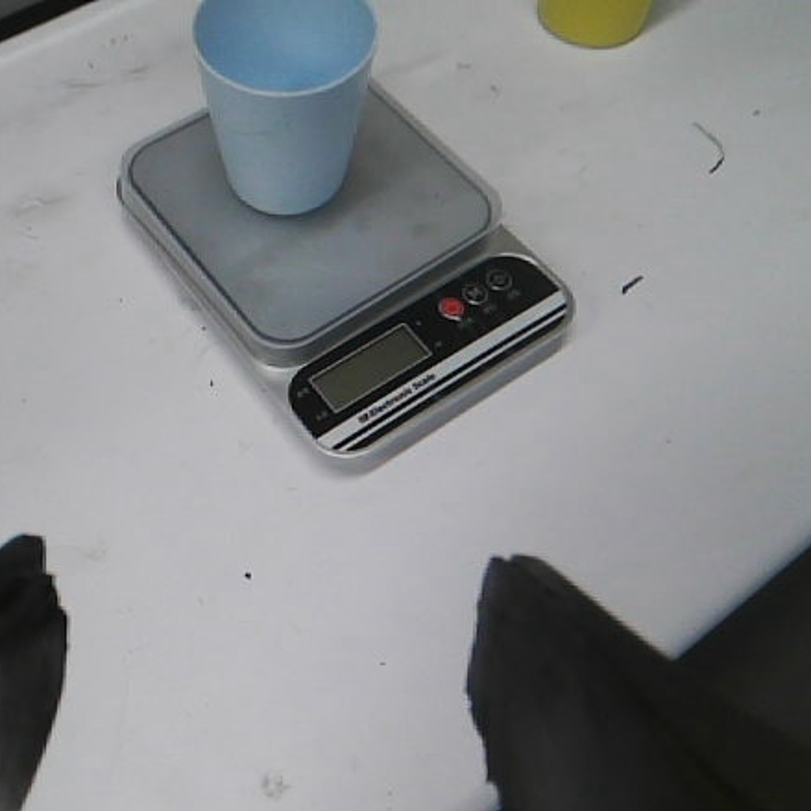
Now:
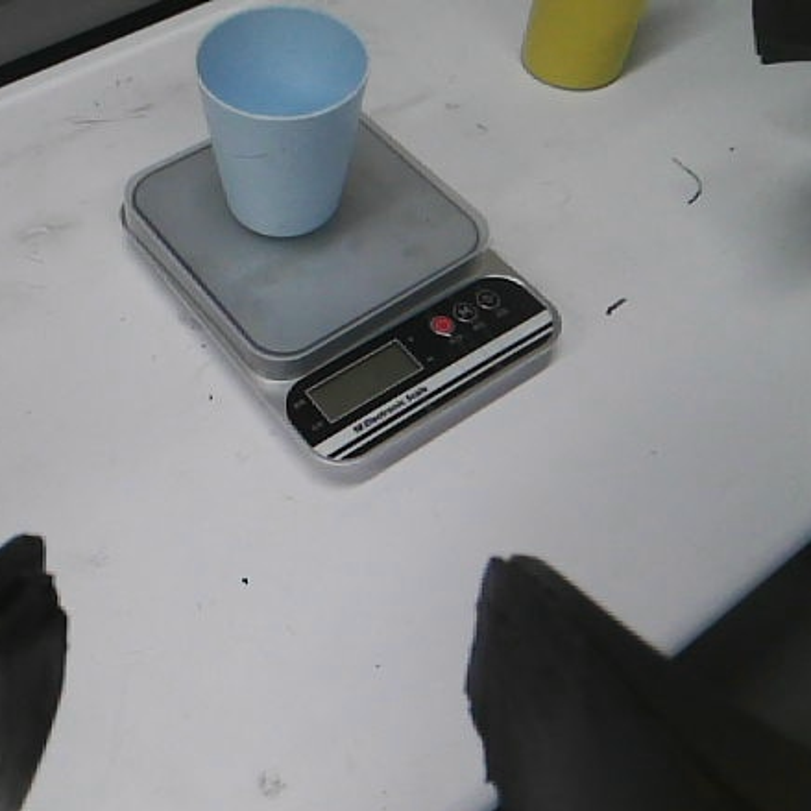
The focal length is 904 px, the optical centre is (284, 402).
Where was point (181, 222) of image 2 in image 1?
[180, 199]
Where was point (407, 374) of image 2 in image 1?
[414, 360]
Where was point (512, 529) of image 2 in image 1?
[520, 522]
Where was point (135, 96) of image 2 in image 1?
[131, 57]
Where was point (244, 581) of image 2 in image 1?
[247, 576]
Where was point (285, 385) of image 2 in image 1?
[287, 372]
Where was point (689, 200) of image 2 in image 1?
[711, 169]
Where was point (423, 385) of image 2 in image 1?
[431, 372]
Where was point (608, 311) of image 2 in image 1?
[623, 290]
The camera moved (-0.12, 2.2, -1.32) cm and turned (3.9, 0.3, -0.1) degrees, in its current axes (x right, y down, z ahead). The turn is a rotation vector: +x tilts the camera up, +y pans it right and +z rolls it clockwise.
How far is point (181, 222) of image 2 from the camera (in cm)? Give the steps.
Same point in image 1: (180, 199)
Lens distortion: small
Corrected for the turn = (180, 199) rotated by (-3.9, -0.3, 0.1) degrees = (177, 262)
Parallax in y = 262 - 222 = 40 px
Pixels from centre = 262 - 402 = -140 px
Depth = (focal length · move down - pixels from centre · move ahead) / parallax = (904 · 2.2 - (-140) · (-1.32)) / 40 = (1988.8 - 184.8) / 40 = 1804 / 40 = 45.1 cm
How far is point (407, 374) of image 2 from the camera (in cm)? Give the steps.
Same point in image 1: (414, 360)
Lens distortion: small
Corrected for the turn = (414, 360) rotated by (-3.9, -0.3, 0.1) degrees = (409, 422)
Parallax in y = 422 - 374 = 48 px
Pixels from centre = 422 - 402 = 20 px
Depth = (focal length · move down - pixels from centre · move ahead) / parallax = (904 · 2.2 - 20 · (-1.32)) / 48 = (1988.8 - (-26.4)) / 48 = 2015.2 / 48 = 42.0 cm
